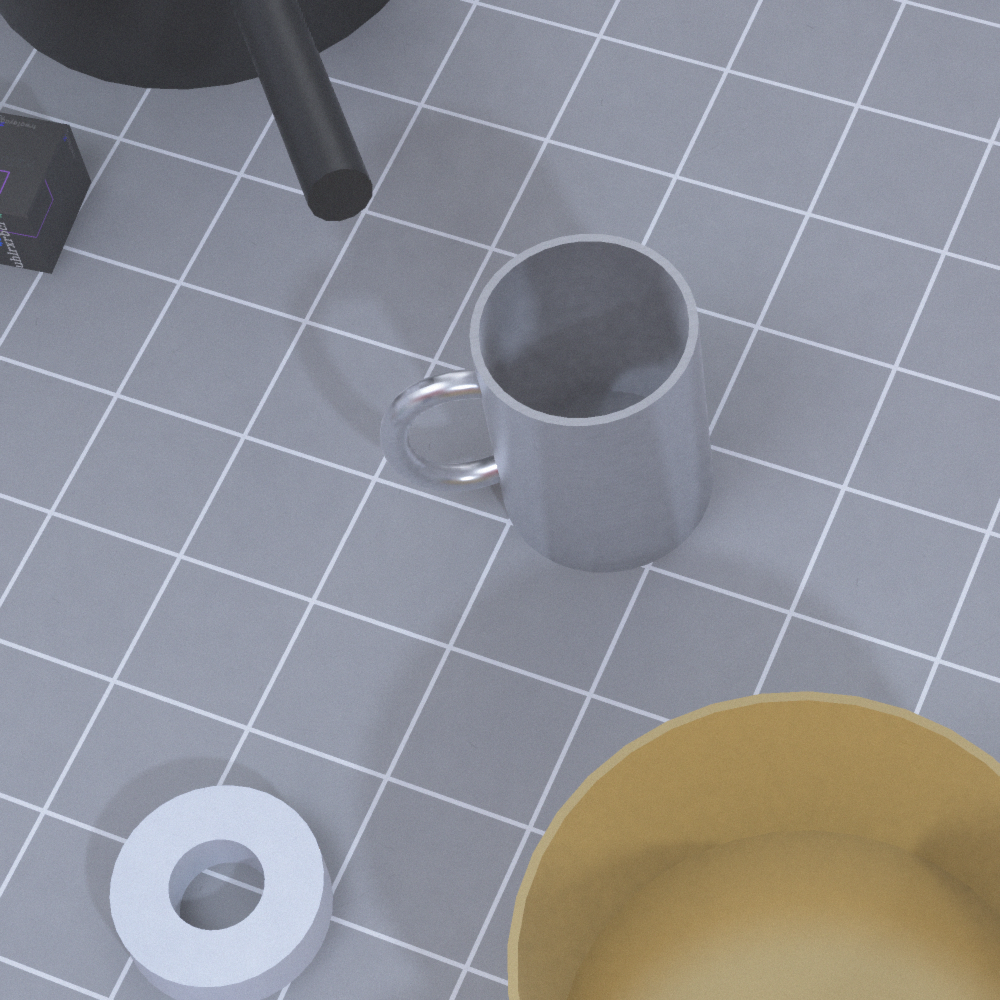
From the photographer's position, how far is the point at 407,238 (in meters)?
1.133

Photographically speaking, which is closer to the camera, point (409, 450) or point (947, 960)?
point (947, 960)

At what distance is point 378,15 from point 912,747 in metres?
0.415

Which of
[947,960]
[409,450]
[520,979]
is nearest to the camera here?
[520,979]

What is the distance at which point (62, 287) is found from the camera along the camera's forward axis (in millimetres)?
1139

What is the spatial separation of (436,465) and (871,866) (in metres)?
0.203

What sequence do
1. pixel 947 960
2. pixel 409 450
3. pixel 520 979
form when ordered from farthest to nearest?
pixel 409 450
pixel 947 960
pixel 520 979

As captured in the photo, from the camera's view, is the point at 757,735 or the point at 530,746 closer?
the point at 757,735

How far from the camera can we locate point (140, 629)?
1061 millimetres

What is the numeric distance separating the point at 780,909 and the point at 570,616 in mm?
132

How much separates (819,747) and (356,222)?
31.0 cm

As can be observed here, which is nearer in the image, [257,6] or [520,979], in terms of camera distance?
[520,979]

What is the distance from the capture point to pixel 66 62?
1.189 metres

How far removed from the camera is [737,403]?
108.1 cm

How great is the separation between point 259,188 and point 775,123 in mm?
197

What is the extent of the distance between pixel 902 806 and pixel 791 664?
8.5 cm

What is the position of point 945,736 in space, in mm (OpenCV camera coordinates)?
(133, 71, 903)

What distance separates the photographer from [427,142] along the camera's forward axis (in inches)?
45.45

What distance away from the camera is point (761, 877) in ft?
3.230

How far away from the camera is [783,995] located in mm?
964

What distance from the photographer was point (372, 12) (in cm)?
118.6

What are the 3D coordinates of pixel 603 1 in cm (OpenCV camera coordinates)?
(4.0, -19.4, 117.9)

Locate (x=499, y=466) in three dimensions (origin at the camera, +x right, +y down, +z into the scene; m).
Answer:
(0.000, -0.011, 1.033)
